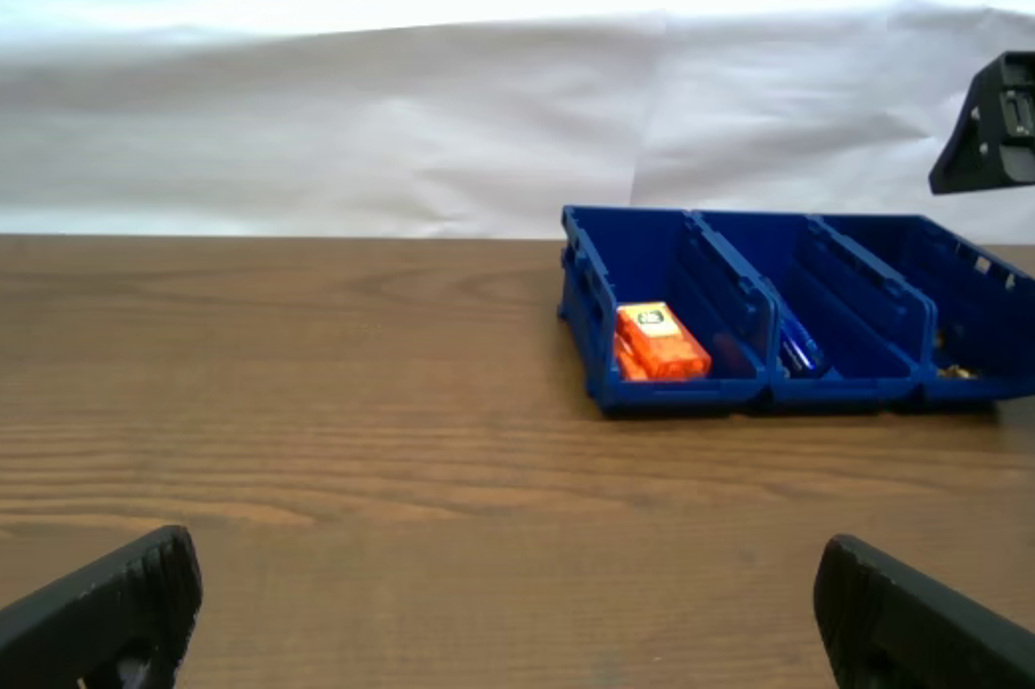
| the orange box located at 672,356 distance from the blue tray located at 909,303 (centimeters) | 15.1 |
